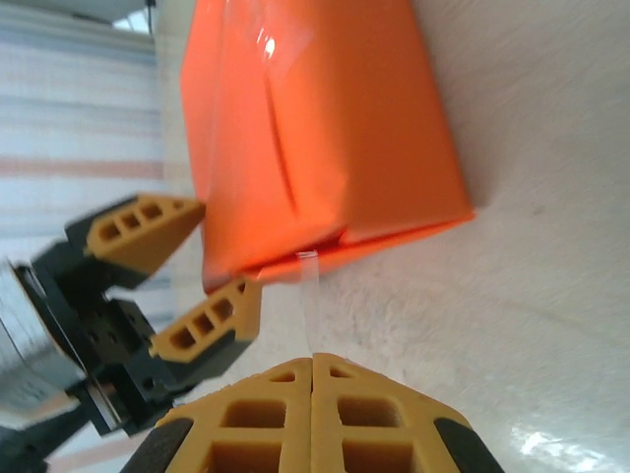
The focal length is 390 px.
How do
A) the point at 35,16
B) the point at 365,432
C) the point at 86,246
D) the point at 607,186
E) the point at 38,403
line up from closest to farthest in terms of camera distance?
1. the point at 365,432
2. the point at 607,186
3. the point at 38,403
4. the point at 86,246
5. the point at 35,16

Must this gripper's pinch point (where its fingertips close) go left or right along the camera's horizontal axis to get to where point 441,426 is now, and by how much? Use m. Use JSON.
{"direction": "right", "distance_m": 0.020}

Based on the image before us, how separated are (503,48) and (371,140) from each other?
6.4 cm

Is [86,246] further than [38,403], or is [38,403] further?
[86,246]

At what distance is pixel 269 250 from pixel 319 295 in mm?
117

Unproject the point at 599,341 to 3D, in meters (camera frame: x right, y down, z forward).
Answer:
(0.088, 0.033, 0.117)

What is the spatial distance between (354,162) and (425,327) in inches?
3.84

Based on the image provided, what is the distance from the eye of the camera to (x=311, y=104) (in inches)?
4.78

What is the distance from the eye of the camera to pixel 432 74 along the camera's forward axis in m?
0.165

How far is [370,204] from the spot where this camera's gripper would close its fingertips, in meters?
0.052

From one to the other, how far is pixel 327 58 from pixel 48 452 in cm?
22.7

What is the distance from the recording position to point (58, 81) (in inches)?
27.27

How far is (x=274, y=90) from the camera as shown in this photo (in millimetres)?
131

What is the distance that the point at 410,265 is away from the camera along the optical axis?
7.27 inches

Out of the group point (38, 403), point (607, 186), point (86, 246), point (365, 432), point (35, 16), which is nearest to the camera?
point (365, 432)

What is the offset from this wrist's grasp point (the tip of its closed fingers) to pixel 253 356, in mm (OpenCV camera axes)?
(-58, 85, 284)

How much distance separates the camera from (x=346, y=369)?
83mm

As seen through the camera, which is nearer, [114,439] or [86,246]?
[86,246]

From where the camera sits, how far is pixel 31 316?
12.6cm

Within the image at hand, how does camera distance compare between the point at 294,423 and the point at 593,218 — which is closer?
the point at 294,423

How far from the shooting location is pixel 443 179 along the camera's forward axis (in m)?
0.140

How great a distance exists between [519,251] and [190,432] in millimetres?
124

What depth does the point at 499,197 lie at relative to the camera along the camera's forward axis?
0.469ft

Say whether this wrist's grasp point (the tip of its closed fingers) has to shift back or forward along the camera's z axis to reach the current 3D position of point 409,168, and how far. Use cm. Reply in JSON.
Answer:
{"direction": "forward", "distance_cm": 3.7}

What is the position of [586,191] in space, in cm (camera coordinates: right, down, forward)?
(8.4, -1.3, 11.8)

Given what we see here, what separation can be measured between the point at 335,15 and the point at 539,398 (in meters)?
0.149

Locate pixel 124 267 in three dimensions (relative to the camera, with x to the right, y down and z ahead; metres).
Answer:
(-0.105, 0.019, 0.215)
